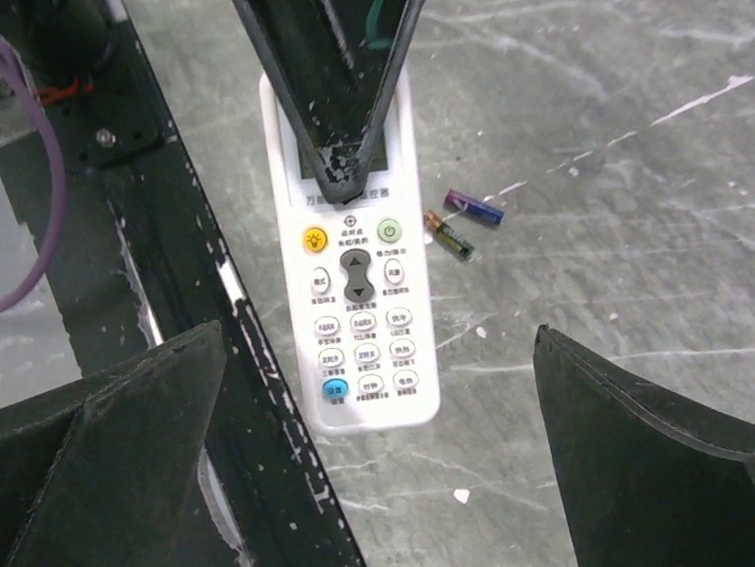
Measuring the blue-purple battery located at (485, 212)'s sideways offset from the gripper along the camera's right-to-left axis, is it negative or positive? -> negative
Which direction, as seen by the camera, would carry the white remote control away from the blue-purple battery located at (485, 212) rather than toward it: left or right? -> left
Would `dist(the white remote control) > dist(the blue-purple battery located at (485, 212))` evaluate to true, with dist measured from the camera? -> no
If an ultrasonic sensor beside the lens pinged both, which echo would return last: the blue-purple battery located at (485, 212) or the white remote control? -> the blue-purple battery
